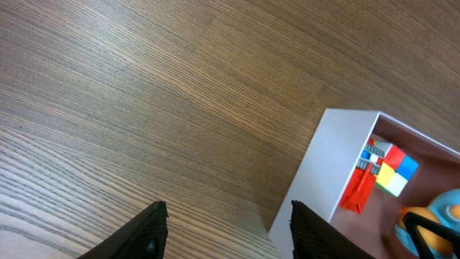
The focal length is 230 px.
Does the blue-and-orange duck toy lie left or right of the jaws?
Answer:
right
Which way, and how far, should the hand shift sideways to be centered on the multicoloured cube located at column 399, row 166 in cm? Just the number. Use signs: + is right.
Answer:
20.8
Along the line the hand is pointing, how far ahead of the fingertips does the blue-and-orange duck toy lie in cm? Just the number.
Answer:
13.1
From the camera, how far is the multicoloured cube located at column 399, row 166 in cm? Just the number.
Answer:
28.3
